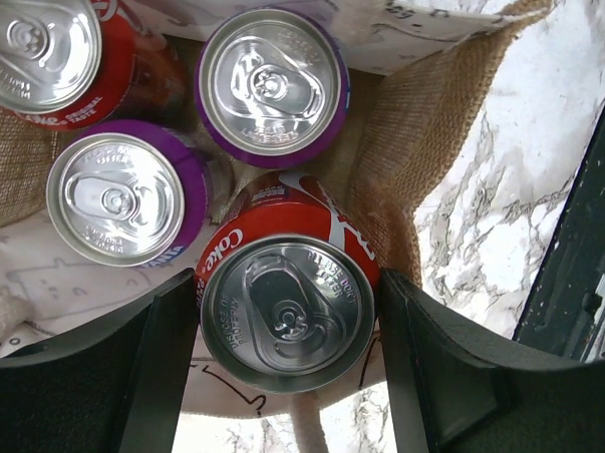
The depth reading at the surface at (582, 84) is 0.269 m.
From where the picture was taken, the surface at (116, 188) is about 0.156 m away.
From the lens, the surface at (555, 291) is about 0.301 m away.
